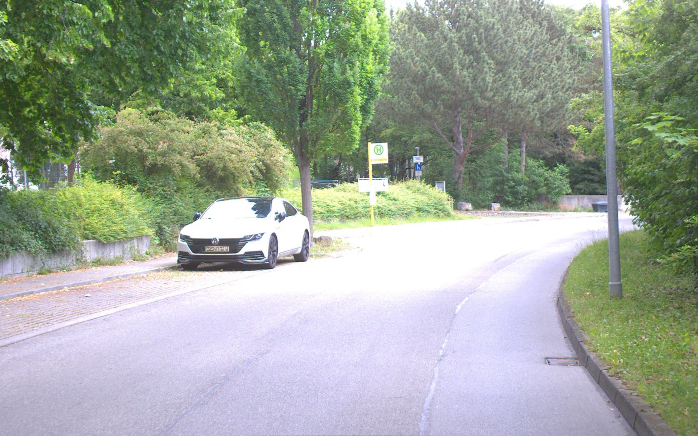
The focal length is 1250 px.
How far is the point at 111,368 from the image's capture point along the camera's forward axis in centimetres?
1077

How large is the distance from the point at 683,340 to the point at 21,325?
7485 millimetres

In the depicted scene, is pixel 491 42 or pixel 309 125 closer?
pixel 309 125

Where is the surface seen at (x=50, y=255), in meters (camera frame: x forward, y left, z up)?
(21.78, 5.18, -0.73)

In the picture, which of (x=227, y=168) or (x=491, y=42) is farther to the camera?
(x=491, y=42)

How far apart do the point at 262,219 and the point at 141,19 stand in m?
5.29

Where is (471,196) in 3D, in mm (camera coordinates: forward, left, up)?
(76341, -7635, 1073)

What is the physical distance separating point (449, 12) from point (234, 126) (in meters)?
36.6

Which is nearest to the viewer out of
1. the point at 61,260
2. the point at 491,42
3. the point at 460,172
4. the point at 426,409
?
the point at 426,409

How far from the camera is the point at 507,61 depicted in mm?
71601

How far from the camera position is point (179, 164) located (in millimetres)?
30587

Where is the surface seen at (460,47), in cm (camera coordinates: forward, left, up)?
(6960, -635, 925)

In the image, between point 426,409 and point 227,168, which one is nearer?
point 426,409

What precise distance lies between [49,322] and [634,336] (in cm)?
660

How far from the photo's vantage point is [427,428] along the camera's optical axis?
8213mm

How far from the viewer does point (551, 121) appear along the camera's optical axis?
234ft

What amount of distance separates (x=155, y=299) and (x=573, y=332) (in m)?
6.03

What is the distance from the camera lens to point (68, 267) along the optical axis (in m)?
22.6

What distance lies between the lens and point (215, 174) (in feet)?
111

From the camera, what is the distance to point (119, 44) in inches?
746

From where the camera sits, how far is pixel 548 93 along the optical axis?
227 feet

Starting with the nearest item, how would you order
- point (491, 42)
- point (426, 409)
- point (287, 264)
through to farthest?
point (426, 409) → point (287, 264) → point (491, 42)

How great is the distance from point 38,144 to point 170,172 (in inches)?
301
